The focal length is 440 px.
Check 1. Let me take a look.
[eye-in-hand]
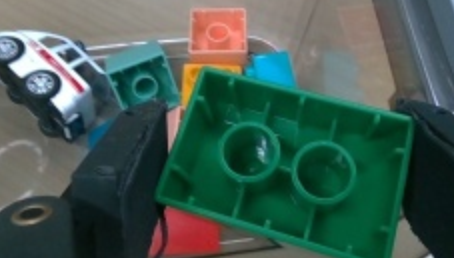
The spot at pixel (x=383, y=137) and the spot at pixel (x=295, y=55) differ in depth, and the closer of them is the spot at pixel (x=383, y=137).
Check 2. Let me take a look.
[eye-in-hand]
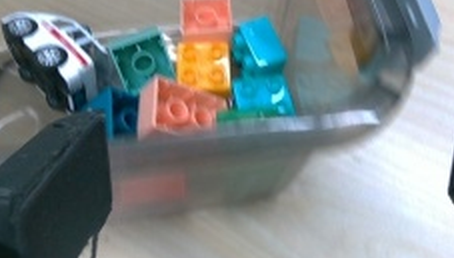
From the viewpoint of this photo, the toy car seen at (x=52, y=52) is 0.24 m away.
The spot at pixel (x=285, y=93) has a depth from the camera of 0.25 m.
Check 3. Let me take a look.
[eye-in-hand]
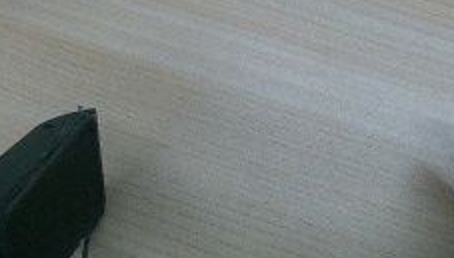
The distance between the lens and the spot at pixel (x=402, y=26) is 0.12 m.
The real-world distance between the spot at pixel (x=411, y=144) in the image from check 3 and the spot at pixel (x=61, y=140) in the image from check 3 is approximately 0.08 m.
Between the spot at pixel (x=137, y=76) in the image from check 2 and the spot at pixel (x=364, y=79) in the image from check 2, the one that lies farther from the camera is the spot at pixel (x=137, y=76) in the image from check 2.
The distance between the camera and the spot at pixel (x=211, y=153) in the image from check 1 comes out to 0.09 m.
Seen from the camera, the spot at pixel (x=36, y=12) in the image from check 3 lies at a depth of 0.13 m.
